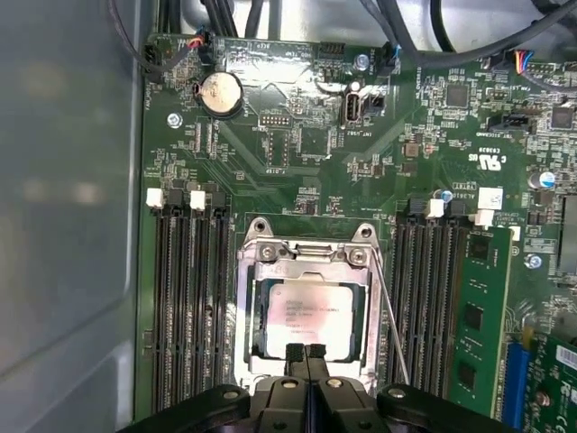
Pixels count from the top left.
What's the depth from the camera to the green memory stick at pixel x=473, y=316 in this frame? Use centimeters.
17.3 centimeters
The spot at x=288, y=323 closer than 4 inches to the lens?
Nope
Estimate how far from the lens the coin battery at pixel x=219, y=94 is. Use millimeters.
177 millimeters
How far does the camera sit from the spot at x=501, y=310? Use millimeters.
159 millimeters
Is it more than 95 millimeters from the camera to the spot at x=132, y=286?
Yep
